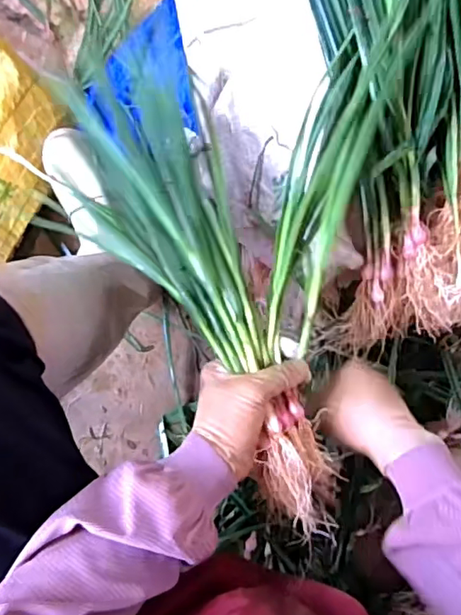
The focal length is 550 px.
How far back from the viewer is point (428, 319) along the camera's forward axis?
1.900 ft

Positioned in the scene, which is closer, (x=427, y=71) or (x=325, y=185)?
(x=325, y=185)

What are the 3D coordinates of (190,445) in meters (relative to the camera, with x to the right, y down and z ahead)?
(-0.030, 0.104, 0.409)

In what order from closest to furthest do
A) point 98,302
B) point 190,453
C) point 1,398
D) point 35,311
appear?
point 1,398 → point 190,453 → point 35,311 → point 98,302

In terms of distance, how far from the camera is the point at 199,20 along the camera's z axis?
0.645m

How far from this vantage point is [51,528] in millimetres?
352

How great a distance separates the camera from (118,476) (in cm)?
39.0

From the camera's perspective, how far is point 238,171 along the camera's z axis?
62.1cm

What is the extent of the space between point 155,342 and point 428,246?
14.78 inches

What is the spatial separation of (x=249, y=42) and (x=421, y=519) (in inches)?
19.79

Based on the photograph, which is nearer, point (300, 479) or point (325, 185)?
point (300, 479)

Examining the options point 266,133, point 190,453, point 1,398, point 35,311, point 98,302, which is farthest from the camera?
point 266,133

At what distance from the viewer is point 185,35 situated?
652mm

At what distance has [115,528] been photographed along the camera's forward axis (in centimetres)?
35.1

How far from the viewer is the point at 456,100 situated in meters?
0.558

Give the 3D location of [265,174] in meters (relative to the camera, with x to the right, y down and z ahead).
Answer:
(0.036, -0.138, 0.597)

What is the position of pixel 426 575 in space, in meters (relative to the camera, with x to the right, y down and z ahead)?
(0.143, 0.196, 0.399)

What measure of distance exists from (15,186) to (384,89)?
17.15 inches

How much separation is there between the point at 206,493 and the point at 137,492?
55 mm

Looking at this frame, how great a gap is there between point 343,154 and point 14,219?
412mm

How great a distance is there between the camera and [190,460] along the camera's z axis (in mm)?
401

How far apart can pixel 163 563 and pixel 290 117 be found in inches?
17.11

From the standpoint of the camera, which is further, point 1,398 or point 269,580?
point 269,580
